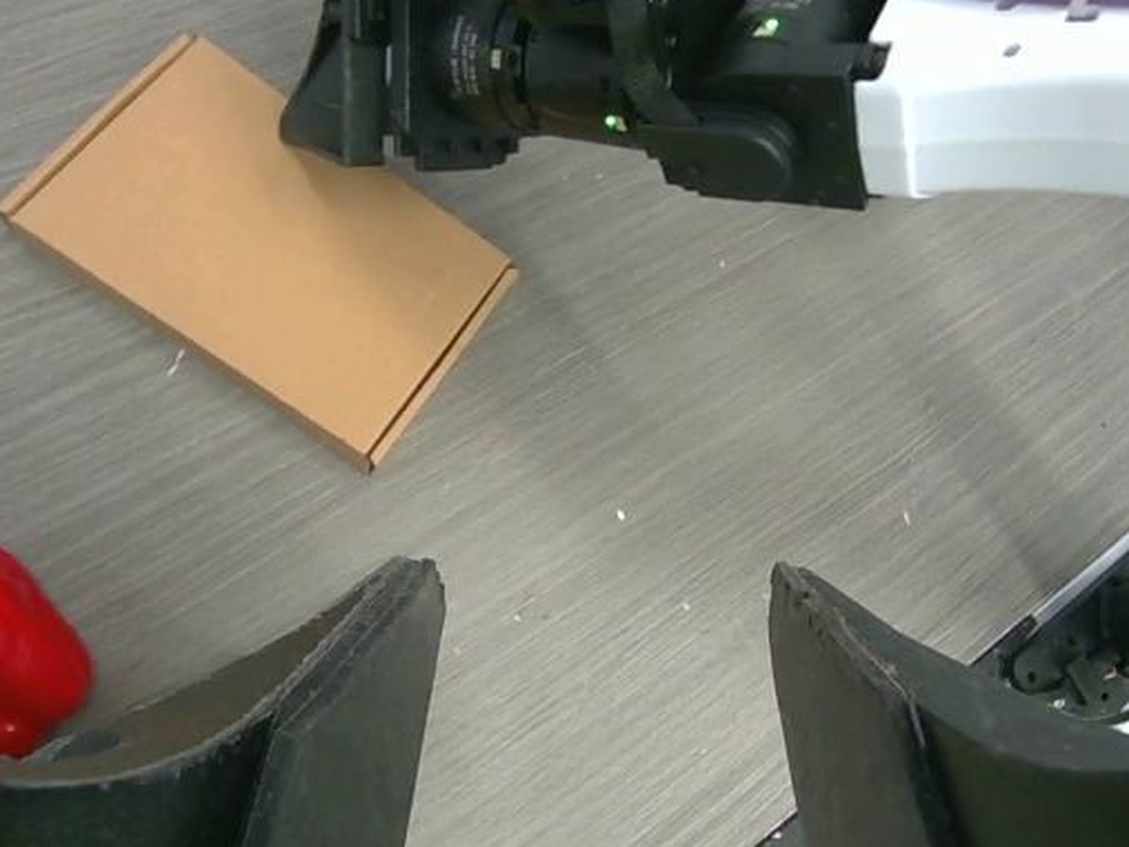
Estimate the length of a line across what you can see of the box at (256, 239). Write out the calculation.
True span: about 20.4 cm
Opposite edges: (89, 120), (443, 374)
Apparent span = sqrt((443 - 89)^2 + (374 - 120)^2) = 436 px
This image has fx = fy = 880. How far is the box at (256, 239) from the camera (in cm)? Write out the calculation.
Depth = focal length * true span / apparent span = 880 * 20.4 / 436 = 41.2 cm
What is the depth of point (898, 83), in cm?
25.9
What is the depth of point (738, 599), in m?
0.496
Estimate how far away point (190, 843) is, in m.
0.063
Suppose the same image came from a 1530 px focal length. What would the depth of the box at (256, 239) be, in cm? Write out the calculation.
Depth = focal length * true span / apparent span = 1530 * 20.4 / 436 = 71.6 cm
